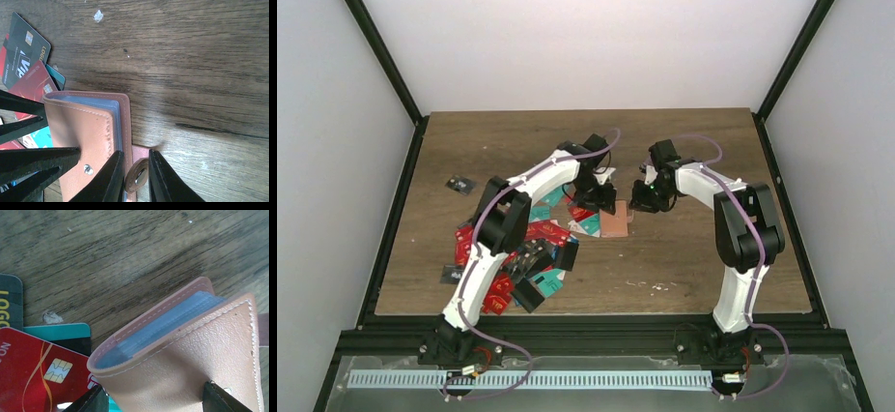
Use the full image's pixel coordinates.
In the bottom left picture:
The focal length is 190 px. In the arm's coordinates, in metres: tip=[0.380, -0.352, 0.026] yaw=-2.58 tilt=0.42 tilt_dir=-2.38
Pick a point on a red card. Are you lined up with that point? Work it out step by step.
Red card: at (33, 382)
Where the gripper would land: (156, 394)
Gap right in the image ≈ -0.053 m
Gap up in the image ≈ 0.016 m
Image right, in the arm's axes = (cos(yaw), sin(yaw)) = (cos(-2.58), sin(-2.58)) = (-0.846, -0.533)
Image up, in the arm's axes = (-sin(yaw), cos(yaw)) = (0.533, -0.846)
Move = gap right · image right + gap up · image up = -0.053 · (-0.846, -0.533) + 0.016 · (0.533, -0.846) = (0.053, 0.015) m
Goal = tip + move = (0.380, -0.352) + (0.053, 0.015) = (0.433, -0.337) m
Length of the move = √(0.053² + 0.015²) = 0.055 m
Lined up (within 0.02 m)? 0.055 ≥ 0.02, so no
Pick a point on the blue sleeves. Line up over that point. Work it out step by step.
Blue sleeves: at (158, 329)
Where the gripper would land: (156, 394)
Gap right in the image ≈ 0.002 m
Gap up in the image ≈ 0.034 m
Image right, in the arm's axes = (cos(yaw), sin(yaw)) = (cos(-2.58), sin(-2.58)) = (-0.846, -0.533)
Image up, in the arm's axes = (-sin(yaw), cos(yaw)) = (0.533, -0.846)
Move = gap right · image right + gap up · image up = 0.002 · (-0.846, -0.533) + 0.034 · (0.533, -0.846) = (0.016, -0.030) m
Goal = tip + move = (0.380, -0.352) + (0.016, -0.030) = (0.396, -0.382) m
Length of the move = √(0.016² + (-0.030)²) = 0.034 m
Lined up before moving (within 0.02 m)? 0.034 ≥ 0.02, so no
